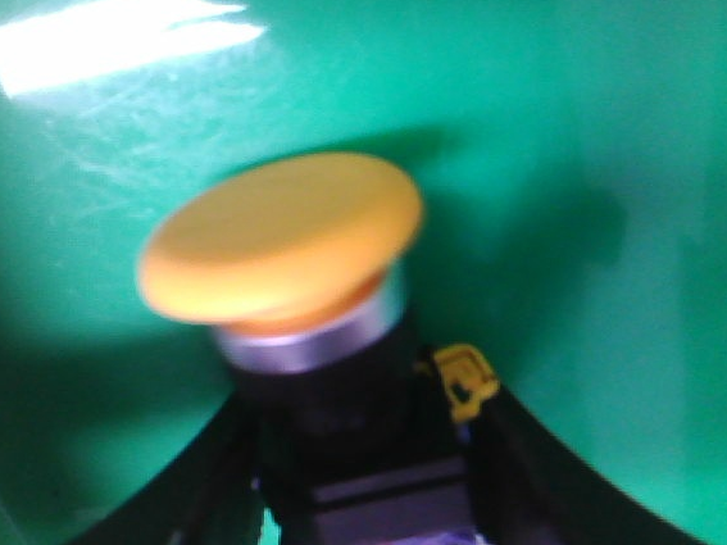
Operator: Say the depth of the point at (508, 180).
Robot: 10.6 cm
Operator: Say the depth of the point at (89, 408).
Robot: 12.0 cm
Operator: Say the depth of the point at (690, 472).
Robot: 14.1 cm
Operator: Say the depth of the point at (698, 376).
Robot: 12.9 cm
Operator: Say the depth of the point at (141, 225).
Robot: 10.4 cm
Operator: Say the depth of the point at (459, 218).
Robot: 10.8 cm
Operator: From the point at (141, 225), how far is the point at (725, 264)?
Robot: 10.4 cm
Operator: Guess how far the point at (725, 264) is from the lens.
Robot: 11.7 cm
